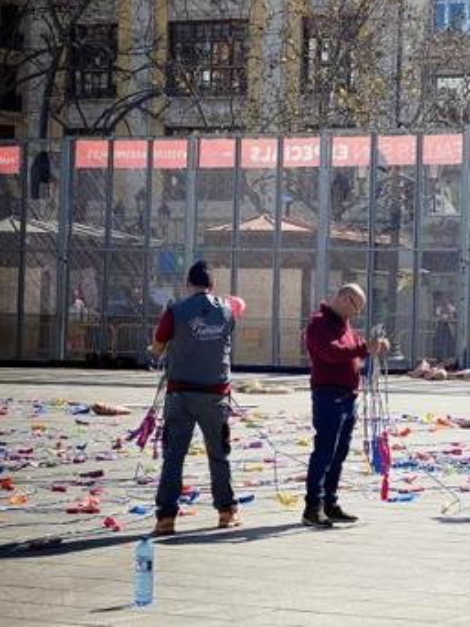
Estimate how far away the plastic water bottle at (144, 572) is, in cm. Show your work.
Edges: (144, 537), (144, 606)
Physical span: about 34.2 cm
Apparent span = 606 - 537 = 69 px
Focal length: about 1740 px
Depth = focal length * physical span / apparent span = 1740 * 34.2 / 69 = 862.4 cm
